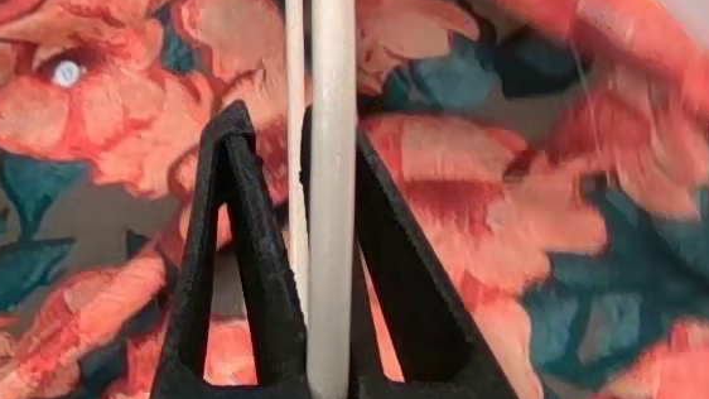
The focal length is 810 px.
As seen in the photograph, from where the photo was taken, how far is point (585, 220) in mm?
271

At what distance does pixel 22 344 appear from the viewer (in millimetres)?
303

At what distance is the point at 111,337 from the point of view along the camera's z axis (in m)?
0.278

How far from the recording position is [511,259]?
0.266m

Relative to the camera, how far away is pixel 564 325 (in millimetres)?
250

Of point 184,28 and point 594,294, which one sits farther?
point 184,28

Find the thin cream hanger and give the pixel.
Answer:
(331,23)

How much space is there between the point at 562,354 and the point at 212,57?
0.189 m

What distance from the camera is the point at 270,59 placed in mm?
342

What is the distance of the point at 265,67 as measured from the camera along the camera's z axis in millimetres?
341

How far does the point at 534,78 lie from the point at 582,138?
0.032 m

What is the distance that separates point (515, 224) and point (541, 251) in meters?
0.013

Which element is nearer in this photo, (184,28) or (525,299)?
(525,299)

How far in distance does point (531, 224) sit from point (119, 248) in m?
0.159

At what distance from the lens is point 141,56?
0.357 m

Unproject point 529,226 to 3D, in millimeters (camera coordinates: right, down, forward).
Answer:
(54, 8, 273)

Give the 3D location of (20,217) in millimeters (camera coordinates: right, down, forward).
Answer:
(-145, 8, 340)
